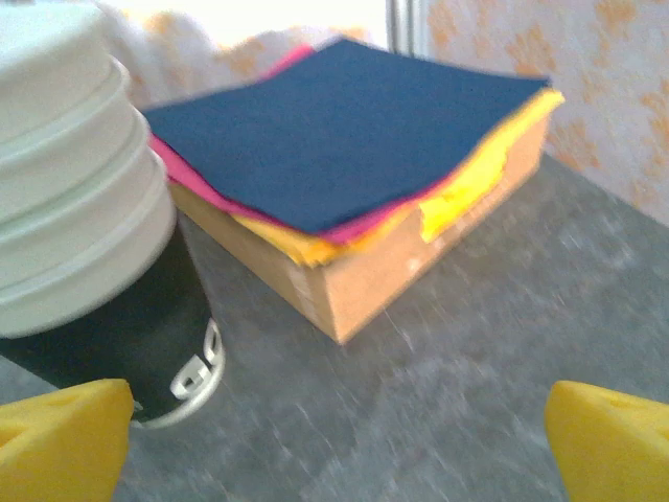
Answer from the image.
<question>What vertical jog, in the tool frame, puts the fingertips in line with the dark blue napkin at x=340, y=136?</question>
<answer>Up: 2.6 cm.</answer>
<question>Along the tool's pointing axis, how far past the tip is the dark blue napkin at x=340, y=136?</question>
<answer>17.5 cm.</answer>
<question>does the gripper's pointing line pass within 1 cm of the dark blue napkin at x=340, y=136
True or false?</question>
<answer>False.</answer>
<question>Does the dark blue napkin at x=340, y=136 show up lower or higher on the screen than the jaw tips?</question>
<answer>Higher.</answer>
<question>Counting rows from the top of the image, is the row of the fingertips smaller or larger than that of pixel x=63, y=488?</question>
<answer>Smaller.</answer>
